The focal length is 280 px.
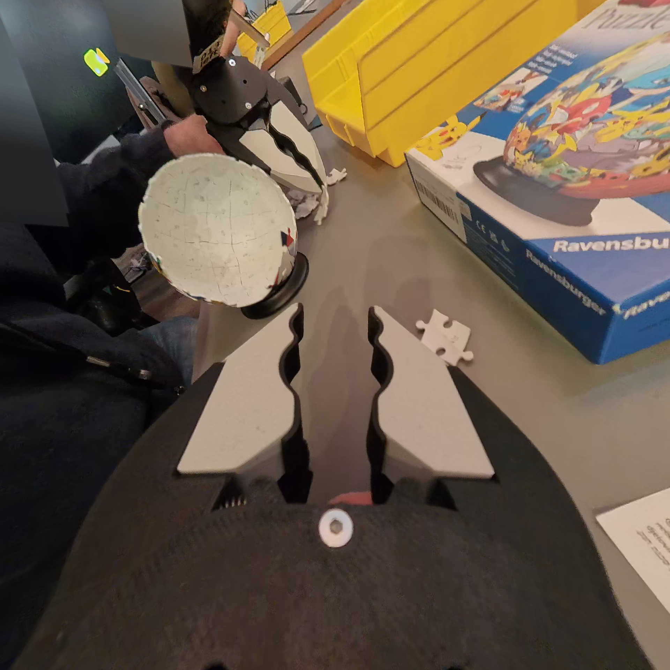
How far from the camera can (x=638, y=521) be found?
10.2 centimetres

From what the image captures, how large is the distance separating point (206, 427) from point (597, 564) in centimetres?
8.3

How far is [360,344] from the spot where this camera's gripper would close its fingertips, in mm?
61

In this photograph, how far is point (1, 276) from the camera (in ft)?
0.793

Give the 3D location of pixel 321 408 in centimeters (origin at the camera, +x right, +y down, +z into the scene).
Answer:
(-0.9, 5.0, 19.4)

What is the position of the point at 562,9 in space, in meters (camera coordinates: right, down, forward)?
(0.202, -0.289, 0.250)

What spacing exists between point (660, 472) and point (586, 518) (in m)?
0.032

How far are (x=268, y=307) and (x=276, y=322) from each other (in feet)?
0.550

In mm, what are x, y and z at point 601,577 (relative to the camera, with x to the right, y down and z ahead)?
(45, 41, 48)

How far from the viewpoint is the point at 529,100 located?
176 mm

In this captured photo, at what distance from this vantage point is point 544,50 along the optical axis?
19.4cm

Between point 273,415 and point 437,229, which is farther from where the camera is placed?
point 437,229

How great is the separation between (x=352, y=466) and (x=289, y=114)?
1.102ft

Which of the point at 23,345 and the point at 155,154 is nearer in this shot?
the point at 23,345

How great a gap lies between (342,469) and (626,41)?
0.292 metres

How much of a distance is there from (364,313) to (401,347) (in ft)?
0.394

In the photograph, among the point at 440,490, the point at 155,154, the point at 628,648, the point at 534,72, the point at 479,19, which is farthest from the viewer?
the point at 155,154

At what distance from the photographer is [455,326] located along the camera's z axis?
0.174 meters

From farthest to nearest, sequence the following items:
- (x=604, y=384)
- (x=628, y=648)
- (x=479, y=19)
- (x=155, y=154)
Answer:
(x=155, y=154) → (x=479, y=19) → (x=604, y=384) → (x=628, y=648)

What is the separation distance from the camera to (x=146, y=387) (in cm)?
29.1

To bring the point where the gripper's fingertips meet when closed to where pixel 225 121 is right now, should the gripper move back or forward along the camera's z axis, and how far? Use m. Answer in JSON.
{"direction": "forward", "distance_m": 0.122}

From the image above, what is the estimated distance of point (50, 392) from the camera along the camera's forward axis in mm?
214

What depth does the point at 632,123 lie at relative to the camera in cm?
13.1

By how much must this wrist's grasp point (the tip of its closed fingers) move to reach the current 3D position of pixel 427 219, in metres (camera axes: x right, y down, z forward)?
(0.079, -0.084, 0.088)

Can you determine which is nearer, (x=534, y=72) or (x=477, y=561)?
(x=477, y=561)

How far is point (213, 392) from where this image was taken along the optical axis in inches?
3.23

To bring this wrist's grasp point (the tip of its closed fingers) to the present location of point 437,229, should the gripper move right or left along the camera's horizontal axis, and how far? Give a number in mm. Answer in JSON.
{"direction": "right", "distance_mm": 83}
